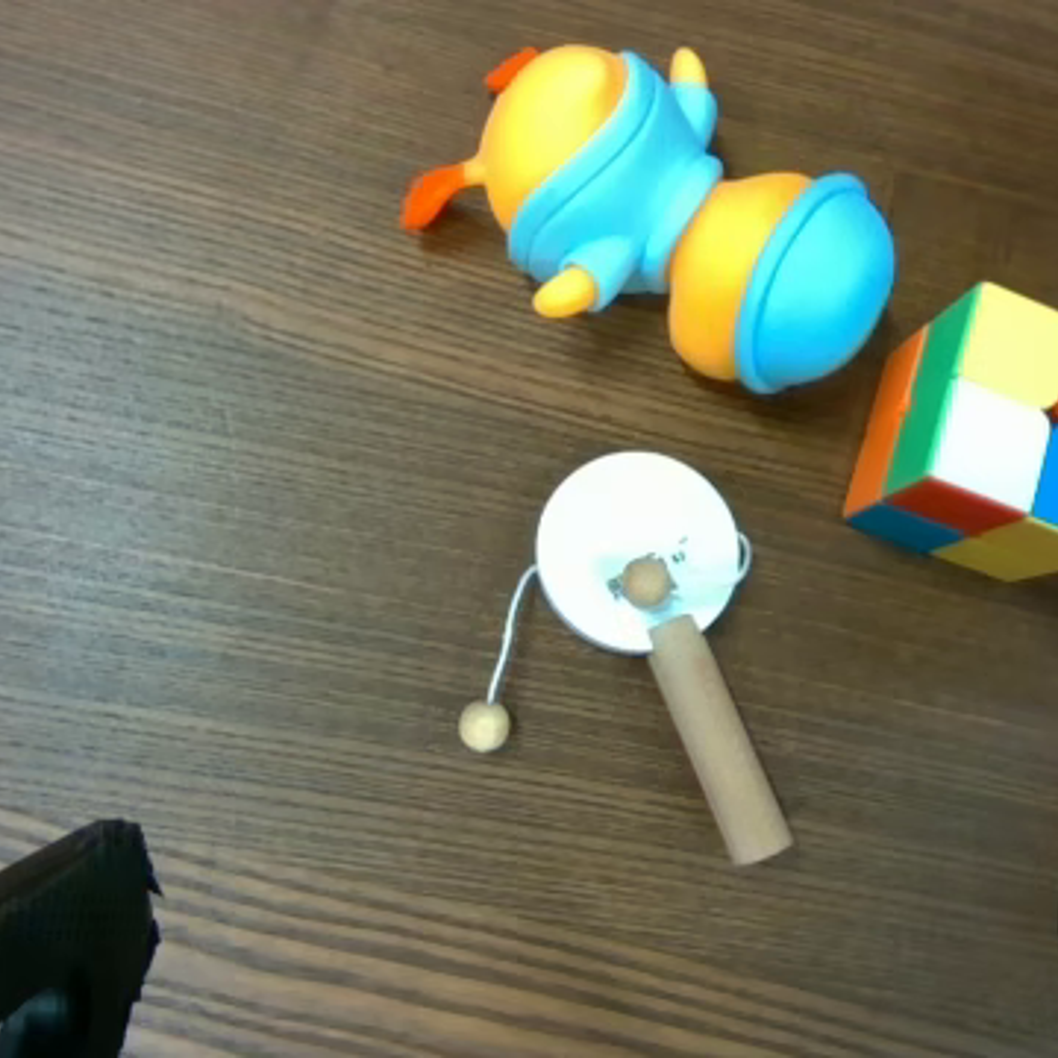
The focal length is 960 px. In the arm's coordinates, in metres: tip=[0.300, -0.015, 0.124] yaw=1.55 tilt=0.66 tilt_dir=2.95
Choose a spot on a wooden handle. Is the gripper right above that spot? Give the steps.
Wooden handle: at (712, 733)
Where the gripper would land: (533, 782)
Gap right in the image: about 0.041 m
Gap up in the image: about 0.013 m
Image right, in the arm's axes = (cos(yaw), sin(yaw)) = (cos(1.55), sin(1.55)) = (0.021, 1.000)
Image up, in the arm's axes = (-sin(yaw), cos(yaw)) = (-1.000, 0.021)
Move = gap right * image right + gap up * image up = 0.041 * (0.021, 1.000) + 0.013 * (-1.000, 0.021) = (-0.012, 0.041) m
Goal = tip + move = (0.300, -0.015) + (-0.012, 0.041) = (0.288, 0.026) m
Distance to move = sqrt((-0.012)^2 + 0.041^2) = 0.043 m
Lined up (within 0.02 m)? 0.043 >= 0.02, so no
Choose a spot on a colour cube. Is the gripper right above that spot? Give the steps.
Colour cube: at (1000, 474)
Where the gripper would land: (533, 782)
Gap right in the image: about 0.098 m
Gap up in the image: about 0.069 m
Image right, in the arm's axes = (cos(yaw), sin(yaw)) = (cos(1.55), sin(1.55)) = (0.021, 1.000)
Image up, in the arm's axes = (-sin(yaw), cos(yaw)) = (-1.000, 0.021)
Move = gap right * image right + gap up * image up = 0.098 * (0.021, 1.000) + 0.069 * (-1.000, 0.021) = (-0.067, 0.099) m
Goal = tip + move = (0.300, -0.015) + (-0.067, 0.099) = (0.233, 0.084) m
Distance to move = sqrt((-0.067)^2 + 0.099^2) = 0.120 m
Lined up (within 0.02 m)? 0.120 >= 0.02, so no
